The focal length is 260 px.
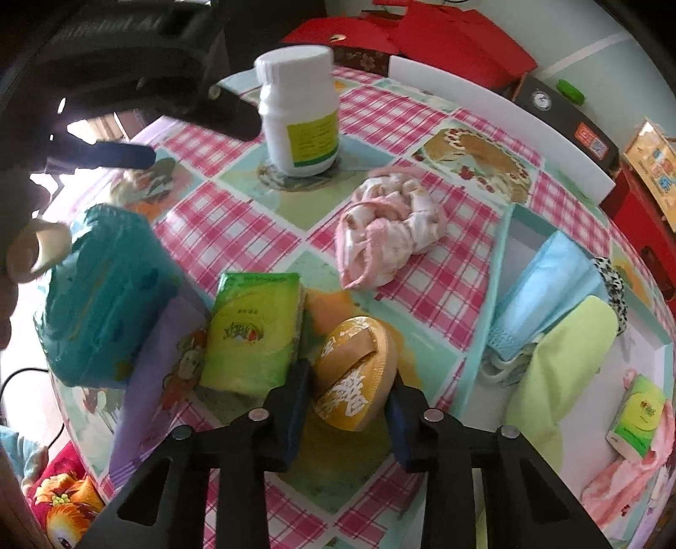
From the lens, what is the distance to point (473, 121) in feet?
0.77

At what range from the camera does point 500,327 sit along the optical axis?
0.12 meters

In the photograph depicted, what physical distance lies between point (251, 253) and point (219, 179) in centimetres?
9.7

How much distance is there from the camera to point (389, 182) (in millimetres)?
161

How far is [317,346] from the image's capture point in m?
0.14

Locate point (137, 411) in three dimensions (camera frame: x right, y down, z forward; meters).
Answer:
(-0.086, 0.047, 0.075)

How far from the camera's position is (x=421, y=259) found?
162 mm

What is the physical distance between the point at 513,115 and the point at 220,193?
394mm

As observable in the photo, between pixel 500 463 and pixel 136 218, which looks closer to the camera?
pixel 500 463

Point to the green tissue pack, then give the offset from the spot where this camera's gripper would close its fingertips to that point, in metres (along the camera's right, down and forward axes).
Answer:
(254, 329), offset (-0.044, -0.021, -0.009)

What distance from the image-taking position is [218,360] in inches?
4.53

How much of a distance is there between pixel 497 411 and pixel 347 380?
0.320 ft

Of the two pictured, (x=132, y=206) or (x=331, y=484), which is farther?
(x=132, y=206)

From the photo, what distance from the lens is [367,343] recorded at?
9.7 centimetres

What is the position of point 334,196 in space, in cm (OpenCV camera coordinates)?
(-0.6, -7.7, 18.6)

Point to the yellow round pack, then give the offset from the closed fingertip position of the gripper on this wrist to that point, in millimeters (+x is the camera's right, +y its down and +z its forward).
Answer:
(355, 371), offset (4, -9, -34)

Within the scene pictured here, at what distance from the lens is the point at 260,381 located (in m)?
0.11

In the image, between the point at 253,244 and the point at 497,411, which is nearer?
the point at 497,411

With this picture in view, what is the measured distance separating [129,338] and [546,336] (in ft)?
0.64
